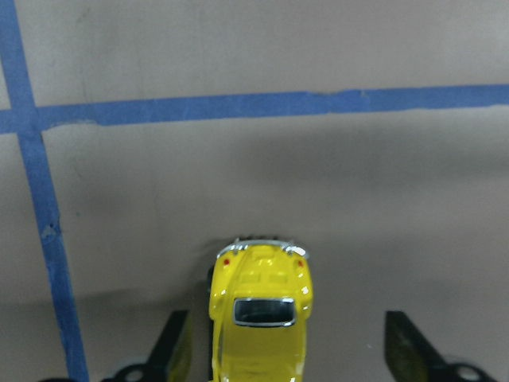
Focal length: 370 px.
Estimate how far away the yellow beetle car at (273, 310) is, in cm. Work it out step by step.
True span ≈ 4.6 cm
Opposite edges: (209, 310), (310, 310)
Span in pixels = 310 - 209 = 101 px
Distance from the camera = focal length * true span / span in pixels = 370 * 4.6 / 101 = 16.9 cm
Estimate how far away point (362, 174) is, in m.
0.187
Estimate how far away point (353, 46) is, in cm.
17.3
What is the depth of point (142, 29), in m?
0.164
